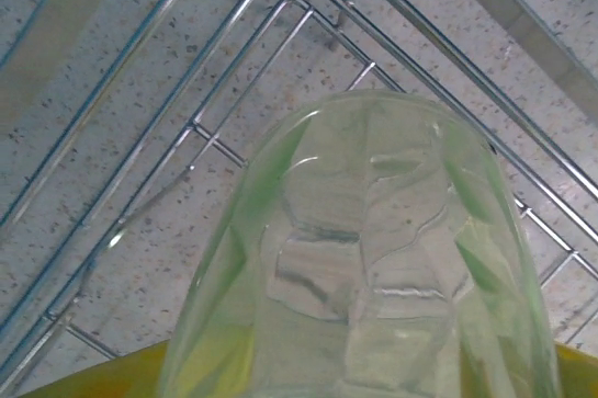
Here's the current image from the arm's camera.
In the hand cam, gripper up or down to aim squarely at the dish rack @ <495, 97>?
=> up
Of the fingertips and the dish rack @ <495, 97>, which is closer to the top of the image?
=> the dish rack @ <495, 97>
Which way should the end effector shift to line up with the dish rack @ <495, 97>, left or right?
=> right
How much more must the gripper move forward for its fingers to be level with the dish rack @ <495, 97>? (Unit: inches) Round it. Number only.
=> 5
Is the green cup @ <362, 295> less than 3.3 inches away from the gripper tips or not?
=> yes
